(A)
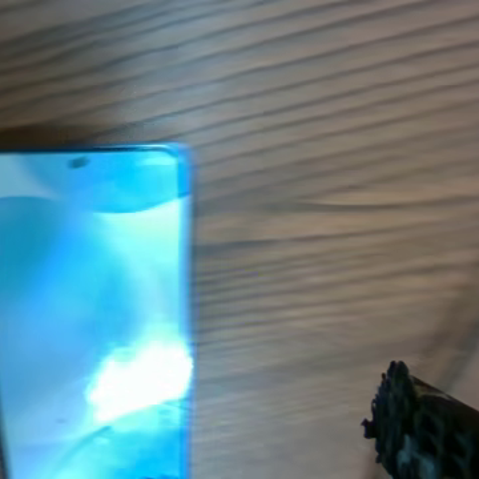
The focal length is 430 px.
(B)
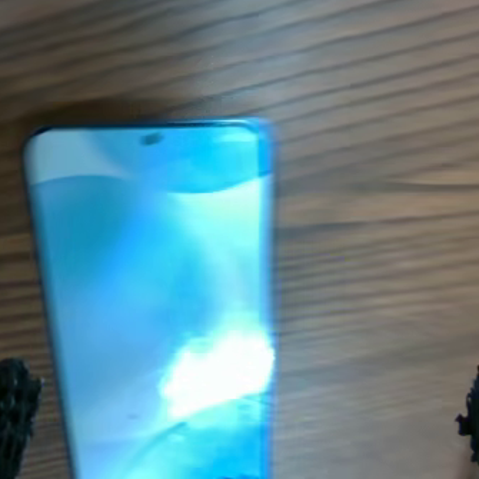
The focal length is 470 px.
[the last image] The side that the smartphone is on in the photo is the left.
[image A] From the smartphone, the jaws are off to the right as seen in the photo.
